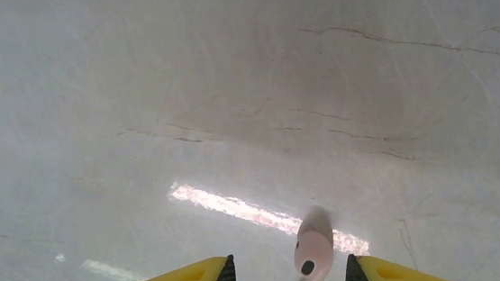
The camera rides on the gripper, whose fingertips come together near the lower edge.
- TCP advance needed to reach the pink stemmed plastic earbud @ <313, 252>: 2.0 cm
